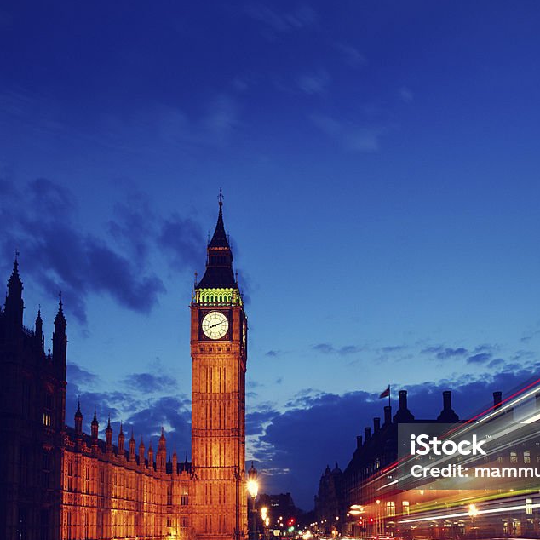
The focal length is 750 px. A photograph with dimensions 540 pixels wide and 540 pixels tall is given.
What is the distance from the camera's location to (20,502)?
56941 millimetres

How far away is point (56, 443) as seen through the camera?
65995mm

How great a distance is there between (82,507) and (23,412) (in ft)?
54.6

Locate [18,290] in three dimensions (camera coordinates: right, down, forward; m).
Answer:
(-20.42, 1.71, 62.42)

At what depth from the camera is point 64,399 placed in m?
70.6

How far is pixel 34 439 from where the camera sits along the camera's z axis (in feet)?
201

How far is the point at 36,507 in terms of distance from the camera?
5971cm

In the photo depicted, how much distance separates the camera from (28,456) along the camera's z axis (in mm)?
59807

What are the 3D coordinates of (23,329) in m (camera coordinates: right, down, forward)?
(-20.15, 4.92, 62.67)

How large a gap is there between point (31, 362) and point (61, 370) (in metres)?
9.91

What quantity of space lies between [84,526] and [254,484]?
1892cm

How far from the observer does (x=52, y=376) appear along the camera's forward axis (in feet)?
223

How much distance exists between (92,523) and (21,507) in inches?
741

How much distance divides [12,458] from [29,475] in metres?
3.63

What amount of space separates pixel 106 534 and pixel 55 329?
74.6ft

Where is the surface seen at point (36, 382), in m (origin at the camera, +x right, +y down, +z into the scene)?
(-19.45, 9.41, 63.48)

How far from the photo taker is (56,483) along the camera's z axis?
65.1 m

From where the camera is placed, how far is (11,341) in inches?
2366
